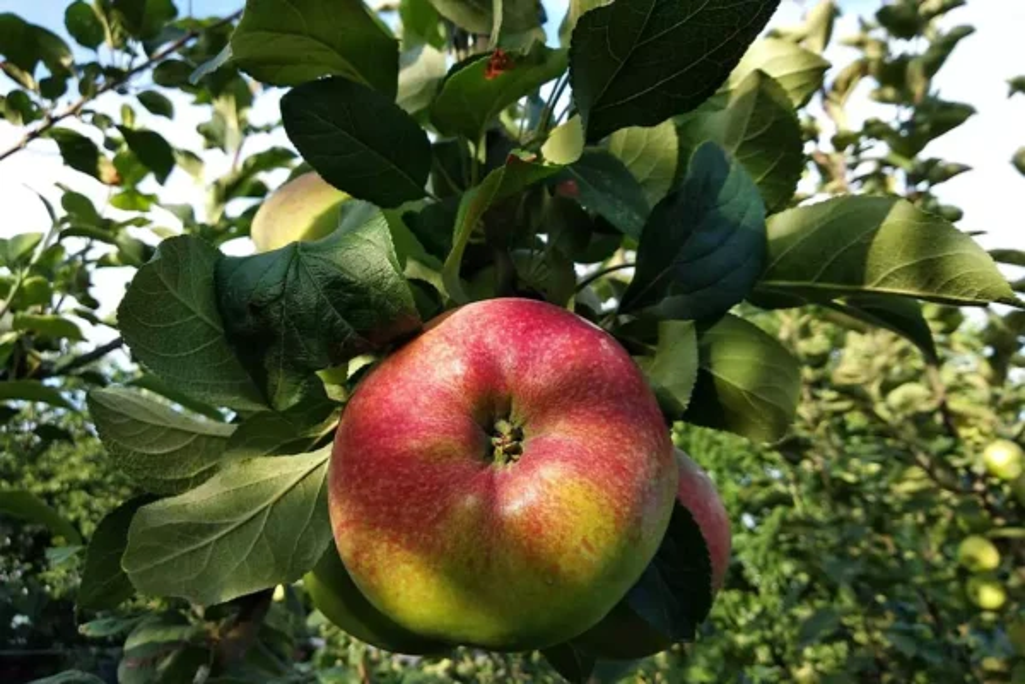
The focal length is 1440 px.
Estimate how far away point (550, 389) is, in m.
0.362
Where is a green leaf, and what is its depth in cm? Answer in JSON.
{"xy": [878, 255], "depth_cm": 41.0}
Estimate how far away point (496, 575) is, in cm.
34.0
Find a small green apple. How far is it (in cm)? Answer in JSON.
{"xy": [298, 212], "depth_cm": 48.4}
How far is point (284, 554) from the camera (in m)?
0.392
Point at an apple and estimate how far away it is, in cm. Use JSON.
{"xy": [503, 477], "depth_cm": 35.0}
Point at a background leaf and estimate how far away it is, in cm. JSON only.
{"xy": [233, 530], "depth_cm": 38.8}
